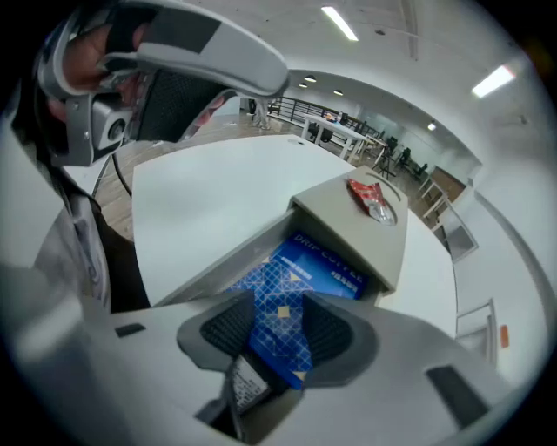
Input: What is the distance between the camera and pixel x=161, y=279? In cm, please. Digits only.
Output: 10.1
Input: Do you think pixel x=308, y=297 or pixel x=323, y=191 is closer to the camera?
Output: pixel x=308, y=297
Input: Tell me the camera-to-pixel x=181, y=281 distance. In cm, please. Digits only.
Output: 10.6
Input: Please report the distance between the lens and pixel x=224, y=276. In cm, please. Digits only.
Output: 9.4
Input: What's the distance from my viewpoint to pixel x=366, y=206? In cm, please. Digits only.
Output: 12.6
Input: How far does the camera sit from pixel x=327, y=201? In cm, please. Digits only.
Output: 11.9
